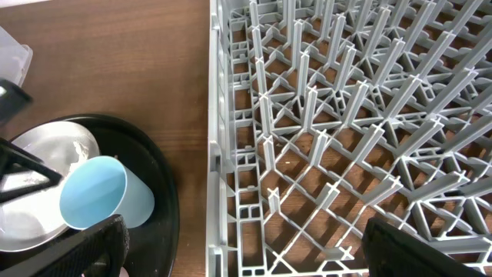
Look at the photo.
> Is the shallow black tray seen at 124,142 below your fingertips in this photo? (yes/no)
No.
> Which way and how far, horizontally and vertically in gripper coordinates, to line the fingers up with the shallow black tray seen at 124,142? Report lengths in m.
0.185 m to the left; 0.094 m down.
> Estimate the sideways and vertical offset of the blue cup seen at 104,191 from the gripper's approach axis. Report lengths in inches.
6.8 in to the left; 4.6 in down.
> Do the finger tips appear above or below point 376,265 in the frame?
Above.
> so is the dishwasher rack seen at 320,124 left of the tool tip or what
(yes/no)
No.
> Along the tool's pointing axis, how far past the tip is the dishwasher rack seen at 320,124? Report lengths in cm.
24.1 cm.
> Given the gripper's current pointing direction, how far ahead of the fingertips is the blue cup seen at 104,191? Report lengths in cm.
17.8 cm.
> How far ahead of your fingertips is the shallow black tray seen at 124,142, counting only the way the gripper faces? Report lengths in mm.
271 mm.
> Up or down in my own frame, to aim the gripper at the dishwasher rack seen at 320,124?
Down.
